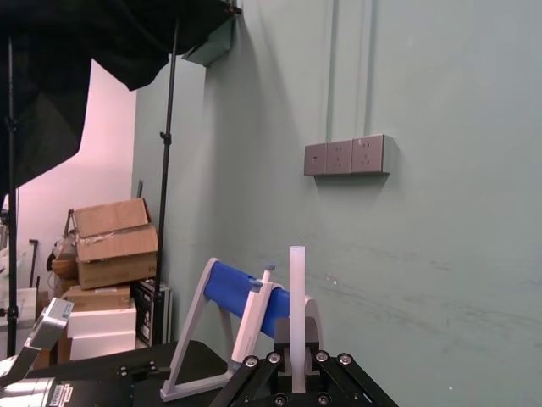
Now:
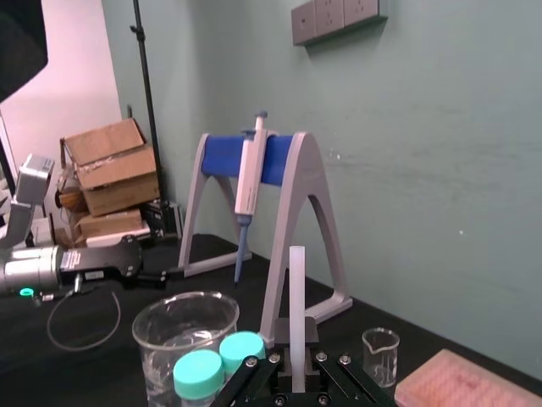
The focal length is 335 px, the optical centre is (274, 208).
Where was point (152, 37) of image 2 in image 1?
[176, 131]
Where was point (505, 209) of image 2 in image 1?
[492, 374]
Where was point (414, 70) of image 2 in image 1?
[410, 223]
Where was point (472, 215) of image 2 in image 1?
[460, 373]
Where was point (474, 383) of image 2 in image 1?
out of view
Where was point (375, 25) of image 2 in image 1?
[378, 176]
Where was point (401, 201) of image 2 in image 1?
[392, 341]
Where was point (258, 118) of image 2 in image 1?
[266, 271]
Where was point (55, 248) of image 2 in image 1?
[50, 381]
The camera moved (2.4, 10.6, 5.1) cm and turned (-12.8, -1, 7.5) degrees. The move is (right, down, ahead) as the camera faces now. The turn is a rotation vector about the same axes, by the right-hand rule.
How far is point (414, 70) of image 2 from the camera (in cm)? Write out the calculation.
In image 1: (410, 223)
Lens distortion: small
Without the rotation = (410, 223) rotated by (12.8, 1, -7.5) degrees = (416, 129)
Shift in y = 129 − 70 = 59 px
Pixels from centre = 129 − 208 = -79 px
Depth = (focal length × move down − pixels from centre × move ahead) / shift = (335 × 10.6 − (-79) × 5.1) / 59 = (3551 − (-402.9)) / 59 = 3953.9 / 59 = 67.0 cm
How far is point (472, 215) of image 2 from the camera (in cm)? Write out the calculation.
In image 1: (460, 373)
Lens distortion: small
Without the rotation = (460, 373) rotated by (12.8, 1, -7.5) degrees = (468, 266)
Shift in y = 266 − 215 = 51 px
Pixels from centre = 266 − 208 = 58 px
Depth = (focal length × move down − pixels from centre × move ahead) / shift = (335 × 10.6 − 58 × 5.1) / 51 = (3551 − 295.8) / 51 = 3255.2 / 51 = 63.8 cm
